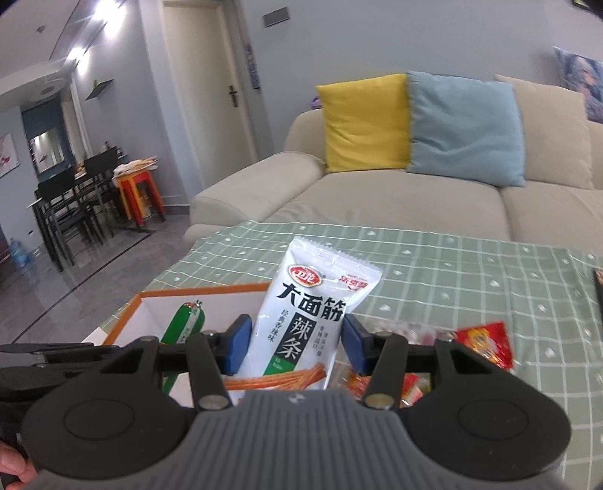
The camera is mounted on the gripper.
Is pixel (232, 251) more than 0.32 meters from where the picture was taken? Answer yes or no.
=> yes
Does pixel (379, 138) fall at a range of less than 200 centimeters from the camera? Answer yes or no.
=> yes
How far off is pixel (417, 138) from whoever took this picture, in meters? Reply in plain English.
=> The distance between the lens and pixel (417, 138) is 0.905 meters.
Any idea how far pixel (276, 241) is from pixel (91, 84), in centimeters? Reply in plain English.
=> A string stretched from pixel (276, 241) to pixel (91, 84) would measure 344.5 centimeters.
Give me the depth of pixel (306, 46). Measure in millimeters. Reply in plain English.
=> Pixel (306, 46) sits 1206 millimeters from the camera.
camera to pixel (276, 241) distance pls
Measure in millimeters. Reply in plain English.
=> The distance between the lens and pixel (276, 241) is 709 millimeters.
